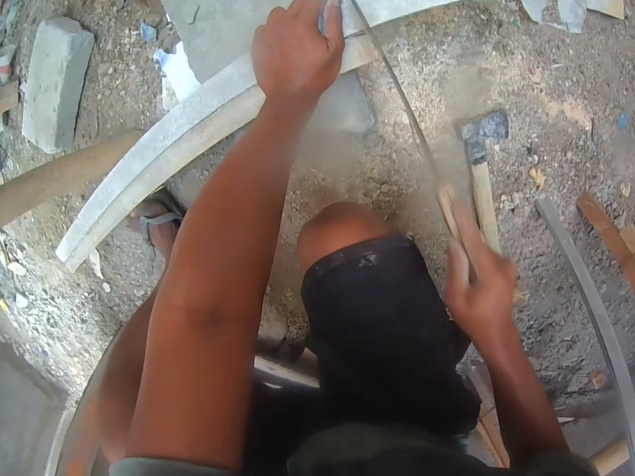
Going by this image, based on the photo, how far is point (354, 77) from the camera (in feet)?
1.244

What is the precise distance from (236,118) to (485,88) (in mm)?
393

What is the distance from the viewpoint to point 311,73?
0.290 metres

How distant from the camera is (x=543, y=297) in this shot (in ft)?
2.069

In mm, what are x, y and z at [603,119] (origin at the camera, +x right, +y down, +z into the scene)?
(583, -277, 402)

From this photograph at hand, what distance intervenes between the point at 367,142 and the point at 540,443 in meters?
0.525

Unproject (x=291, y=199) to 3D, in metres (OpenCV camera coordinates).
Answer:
(-0.050, -0.072, 0.579)

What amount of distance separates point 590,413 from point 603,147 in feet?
4.375

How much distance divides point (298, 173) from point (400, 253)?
284mm

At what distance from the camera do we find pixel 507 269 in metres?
0.257

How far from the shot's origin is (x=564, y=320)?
0.664m

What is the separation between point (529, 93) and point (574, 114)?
0.404 ft

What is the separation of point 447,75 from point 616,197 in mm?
540

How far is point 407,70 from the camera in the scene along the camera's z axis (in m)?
0.422

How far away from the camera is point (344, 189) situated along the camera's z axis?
544 millimetres

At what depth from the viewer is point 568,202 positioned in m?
0.499

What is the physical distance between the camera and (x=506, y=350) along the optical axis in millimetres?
273

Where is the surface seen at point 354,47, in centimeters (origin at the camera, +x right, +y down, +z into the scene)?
(3.0, -21.9, 30.2)
